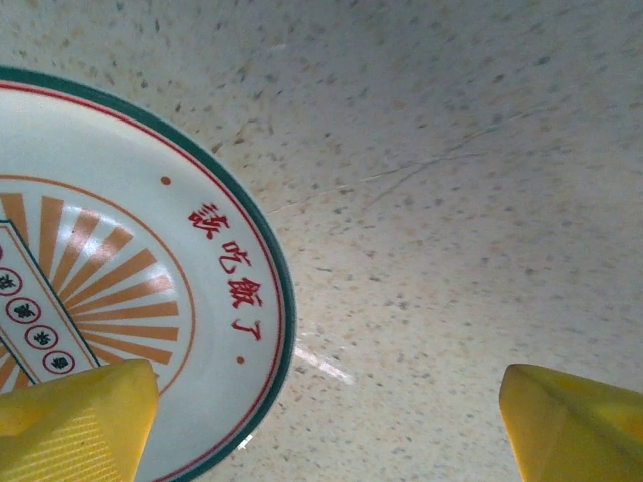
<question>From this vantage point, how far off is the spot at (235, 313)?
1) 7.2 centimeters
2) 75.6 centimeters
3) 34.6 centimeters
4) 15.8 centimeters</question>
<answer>4)</answer>
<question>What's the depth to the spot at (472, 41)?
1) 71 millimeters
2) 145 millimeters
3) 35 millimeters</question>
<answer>2)</answer>
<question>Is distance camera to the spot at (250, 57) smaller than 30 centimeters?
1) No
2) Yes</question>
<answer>2)</answer>
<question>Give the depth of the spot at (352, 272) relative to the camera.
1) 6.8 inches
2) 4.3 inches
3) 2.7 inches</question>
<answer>1)</answer>
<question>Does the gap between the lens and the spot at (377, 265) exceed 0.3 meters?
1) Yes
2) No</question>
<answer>2)</answer>
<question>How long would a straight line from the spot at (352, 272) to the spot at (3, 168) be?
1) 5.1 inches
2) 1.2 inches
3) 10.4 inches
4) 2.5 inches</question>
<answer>1)</answer>
